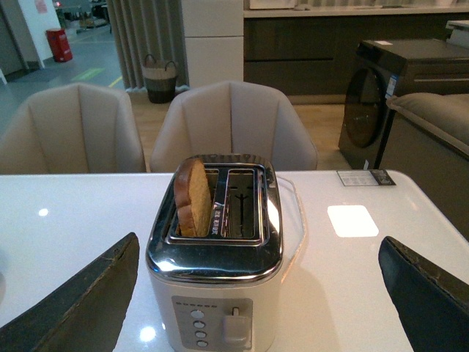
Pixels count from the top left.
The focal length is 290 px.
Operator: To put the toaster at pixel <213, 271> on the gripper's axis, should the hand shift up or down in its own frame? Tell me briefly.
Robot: Shift down.
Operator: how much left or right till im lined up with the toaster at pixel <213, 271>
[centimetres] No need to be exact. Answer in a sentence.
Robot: The left/right displacement of the toaster at pixel <213, 271> relative to the tool tip is 3 centimetres left.
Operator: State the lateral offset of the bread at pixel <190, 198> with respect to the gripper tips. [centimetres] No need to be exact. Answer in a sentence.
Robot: The sideways correction needed to align the end effector with the bread at pixel <190, 198> is 6 centimetres left.
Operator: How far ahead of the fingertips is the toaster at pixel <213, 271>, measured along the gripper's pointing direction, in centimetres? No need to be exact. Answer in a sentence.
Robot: The fingertips would draw even with the toaster at pixel <213, 271> after a forward move of 12 centimetres.
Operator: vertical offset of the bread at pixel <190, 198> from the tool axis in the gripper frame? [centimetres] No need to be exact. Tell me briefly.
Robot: You'd move 12 centimetres down.
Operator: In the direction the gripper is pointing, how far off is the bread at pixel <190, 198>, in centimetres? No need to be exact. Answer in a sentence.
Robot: Along where the gripper points, the separation between its tips and the bread at pixel <190, 198> is 20 centimetres.
